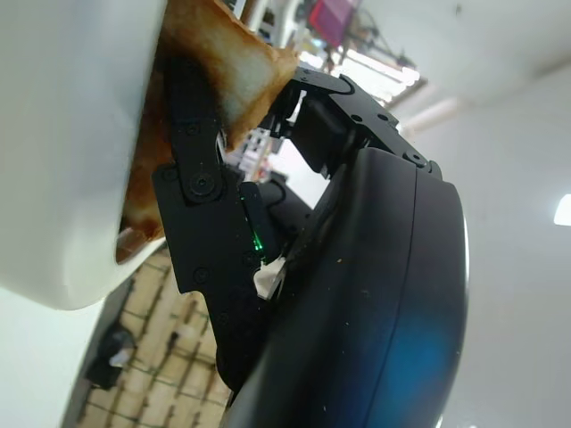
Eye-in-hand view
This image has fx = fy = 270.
Input: Please report the distance between the lens and the surface at (156, 382). A rough figure will do.
Output: 2.6 m.
Input: What's the z-distance of the surface at (209, 407) from the camera? A rough figure will do.
Output: 2.6 m.
Input: What's the distance to the surface at (139, 341) from the camera position? A rough figure will do.
Output: 2.7 m.
Input: The surface at (200, 325) is how far from the camera? A rough figure will do.
Output: 2.8 m.
Input: what depth is the surface at (133, 398) at
A rough figure will do.
Output: 2.6 m.
